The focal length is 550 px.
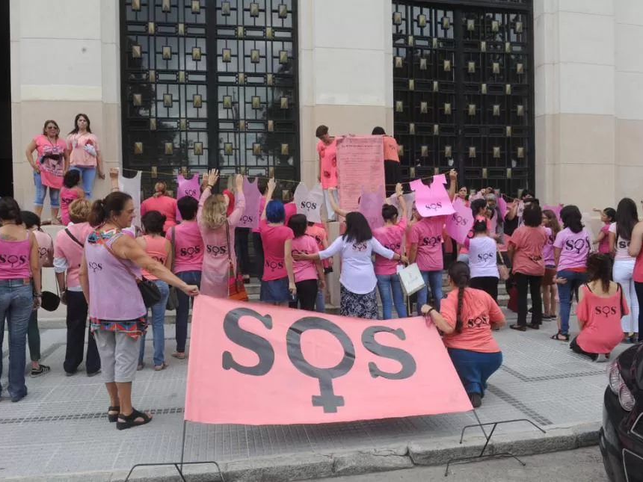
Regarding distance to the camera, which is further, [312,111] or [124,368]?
[312,111]

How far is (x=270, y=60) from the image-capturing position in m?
11.6

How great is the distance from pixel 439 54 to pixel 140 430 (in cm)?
1086

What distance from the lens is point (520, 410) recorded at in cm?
508

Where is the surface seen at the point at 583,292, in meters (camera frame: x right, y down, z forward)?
(3.18, 0.63, 6.73)

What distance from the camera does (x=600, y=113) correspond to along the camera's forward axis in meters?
12.7

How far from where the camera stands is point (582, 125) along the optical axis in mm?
12659

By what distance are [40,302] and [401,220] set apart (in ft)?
15.2

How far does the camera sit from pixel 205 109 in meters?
11.4

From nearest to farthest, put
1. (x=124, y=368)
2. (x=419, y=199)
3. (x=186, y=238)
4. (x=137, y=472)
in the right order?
(x=137, y=472), (x=124, y=368), (x=186, y=238), (x=419, y=199)

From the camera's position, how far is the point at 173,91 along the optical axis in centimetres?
1125

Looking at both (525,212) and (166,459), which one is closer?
(166,459)

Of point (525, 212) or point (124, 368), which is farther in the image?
point (525, 212)

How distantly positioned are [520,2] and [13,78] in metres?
11.3

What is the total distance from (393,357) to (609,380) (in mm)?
1637

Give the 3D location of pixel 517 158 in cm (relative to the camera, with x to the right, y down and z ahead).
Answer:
(472, -200, 1334)

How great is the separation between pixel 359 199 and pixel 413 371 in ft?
14.6

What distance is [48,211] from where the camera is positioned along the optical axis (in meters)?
9.73

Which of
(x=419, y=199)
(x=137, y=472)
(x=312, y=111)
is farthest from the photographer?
(x=312, y=111)

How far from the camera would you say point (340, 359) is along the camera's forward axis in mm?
4556

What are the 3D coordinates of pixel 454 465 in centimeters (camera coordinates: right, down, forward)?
(101, 170, 417)

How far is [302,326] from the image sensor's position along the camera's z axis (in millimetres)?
4704

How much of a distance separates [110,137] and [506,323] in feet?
26.1
